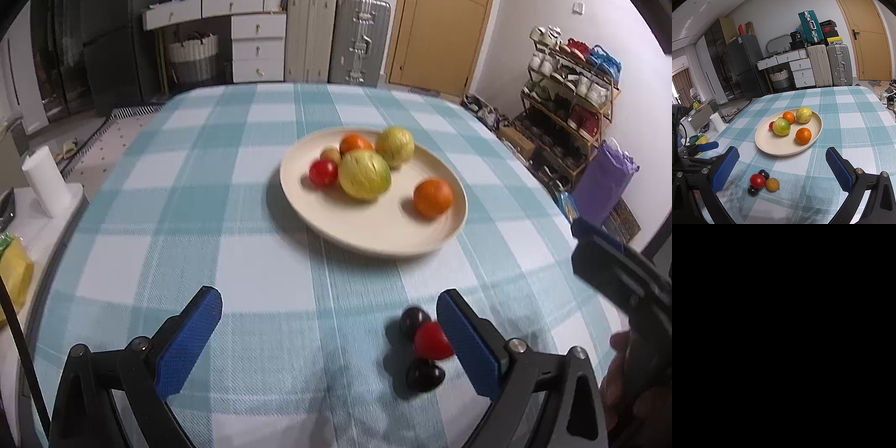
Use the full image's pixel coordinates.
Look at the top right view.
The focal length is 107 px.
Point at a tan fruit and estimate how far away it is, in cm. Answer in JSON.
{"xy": [772, 184], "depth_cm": 18.1}
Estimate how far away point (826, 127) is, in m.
0.310
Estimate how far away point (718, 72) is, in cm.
254.6
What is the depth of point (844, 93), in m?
0.460
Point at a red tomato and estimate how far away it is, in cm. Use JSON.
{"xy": [757, 180], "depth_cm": 18.5}
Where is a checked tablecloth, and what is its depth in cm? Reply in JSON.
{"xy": [855, 120], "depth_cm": 28.9}
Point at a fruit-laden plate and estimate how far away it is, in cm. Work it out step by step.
Pixel: (777, 146)
Opposite edges: (755, 143), (822, 121)
Size in pixels = √((822 − 755)² + (143 − 121)²) = 71 px
True size ≈ 20.6 cm
Distance from the camera = focal length × true size ÷ size in pixels = 107 × 20.6 ÷ 71 = 31.0 cm
